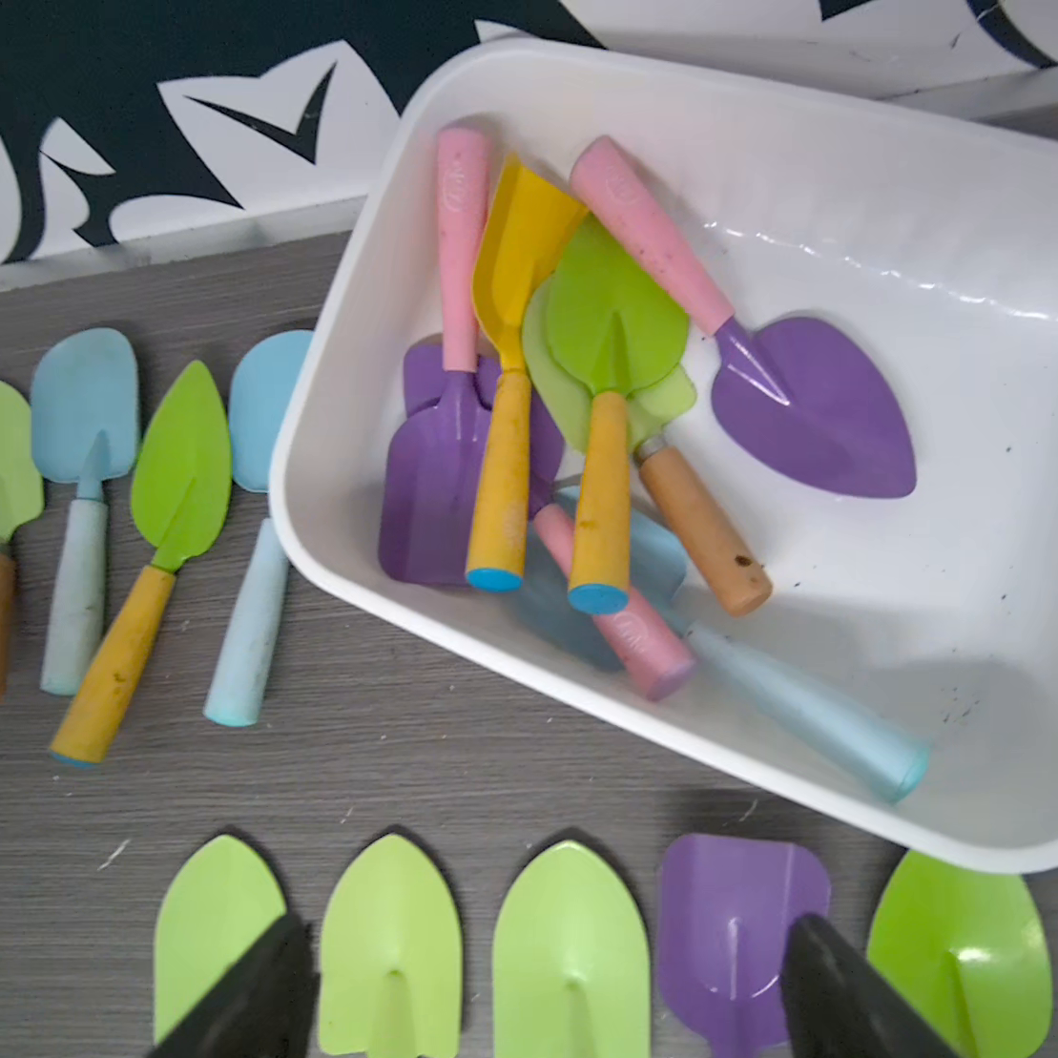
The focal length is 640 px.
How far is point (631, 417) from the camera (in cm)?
30.8
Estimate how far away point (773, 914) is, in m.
0.28
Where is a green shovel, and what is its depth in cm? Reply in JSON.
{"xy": [614, 318], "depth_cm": 31.5}
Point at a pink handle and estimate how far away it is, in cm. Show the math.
Location: (661, 239)
Opposite edges: (582, 153), (718, 327)
Span in pixels = sqrt((718 - 582)^2 + (327 - 153)^2) = 221 px
Actual span: about 9.8 cm
Distance = focal length * actual span / span in pixels = 640 * 9.8 / 221 = 28.4 cm
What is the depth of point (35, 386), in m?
0.38
